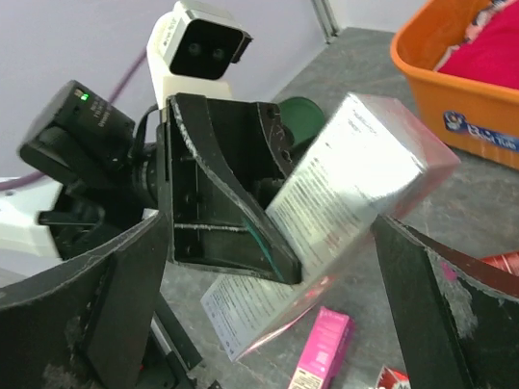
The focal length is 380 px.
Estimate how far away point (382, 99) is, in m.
0.162
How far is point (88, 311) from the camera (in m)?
0.086
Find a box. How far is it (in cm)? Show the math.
Pixel: (324, 351)
Edge pixels: (301, 353), (339, 368)
Apparent size = √((339 − 301)² + (368 − 353)²) = 41 px
Actual size ≈ 4.6 cm
Depth = focal length × actual size ÷ apparent size = 380 × 4.6 ÷ 41 = 42.6 cm
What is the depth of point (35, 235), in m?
0.307
